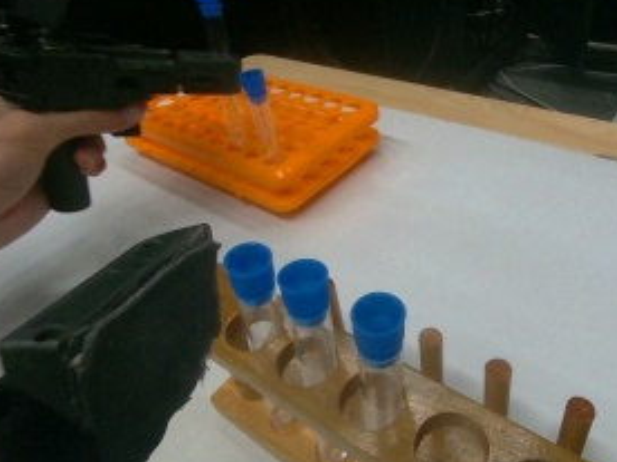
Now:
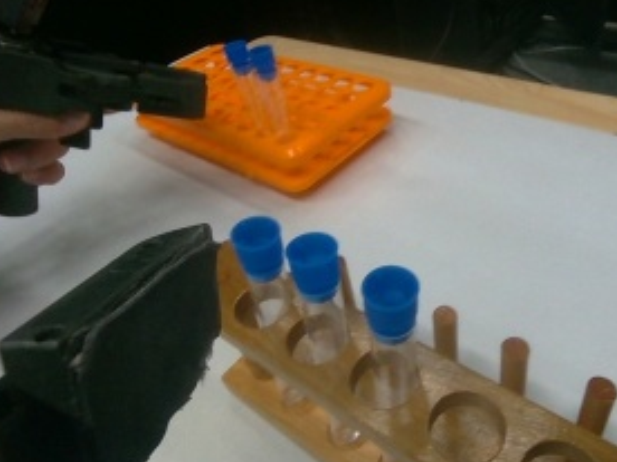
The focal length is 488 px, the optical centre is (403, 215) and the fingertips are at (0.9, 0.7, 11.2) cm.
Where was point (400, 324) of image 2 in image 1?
[387, 349]
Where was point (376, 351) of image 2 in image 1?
[364, 373]
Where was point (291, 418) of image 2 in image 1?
[279, 438]
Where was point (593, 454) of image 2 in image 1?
out of view
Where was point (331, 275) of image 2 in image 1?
[321, 298]
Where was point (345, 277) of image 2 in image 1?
[334, 300]
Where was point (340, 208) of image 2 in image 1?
[329, 228]
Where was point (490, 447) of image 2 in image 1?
out of view
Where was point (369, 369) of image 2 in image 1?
[357, 390]
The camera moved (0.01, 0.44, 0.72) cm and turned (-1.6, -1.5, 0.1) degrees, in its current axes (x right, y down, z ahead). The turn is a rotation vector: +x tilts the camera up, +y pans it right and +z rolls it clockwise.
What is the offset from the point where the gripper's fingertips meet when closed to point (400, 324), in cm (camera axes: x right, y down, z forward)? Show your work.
Match in image 1: (387, 349)
Lens distortion: small
Without the rotation = (387, 349) rotated by (1.6, 1.5, -0.1) degrees = (400, 334)
Parallax in y = 334 − 324 = 10 px
Pixels from centre = 334 − 215 = 119 px
Depth = (focal length × move down − pixels from centre × move ahead) / parallax = (488 × 0.44 − 119 × 0.72) / 10 = (214.72 − 85.68) / 10 = 129.04 / 10 = 12.9 cm
Right of the camera = (x − centre x) × depth / focal length = (400 − 403) × 12.9 / 488 = -0.1 cm
Down from the camera = (y − centre y) × depth / focal length = (324 − 215) × 12.9 / 488 = 2.9 cm
Offset = (right, down, depth) − fingertips = (-0.1, 2.9, 12.9) − (0.9, 0.7, 11.2) = (-1.0, 2.2, 1.7) cm
Between the fingers? no
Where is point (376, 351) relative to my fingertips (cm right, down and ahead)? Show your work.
Match in image 1: (364, 373)
Lens distortion: small
Without the rotation = (364, 373) rotated by (1.6, 1.5, -0.1) degrees = (377, 358)
Parallax in y = 358 − 351 = 7 px, too small to triangulate
Depth ≈ 14.2 cm
Right of the camera = (x − centre x) × depth / focal length = (376 − 403) × 14.2 / 488 = -0.8 cm
Down from the camera = (y − centre y) × depth / focal length = (351 − 215) × 14.2 / 488 = 4.0 cm
Offset = (right, down, depth) − fingertips = (-0.8, 4.0, 14.2) − (0.9, 0.7, 11.2) = (-1.7, 3.3, 3.0) cm
Between the fingers? no
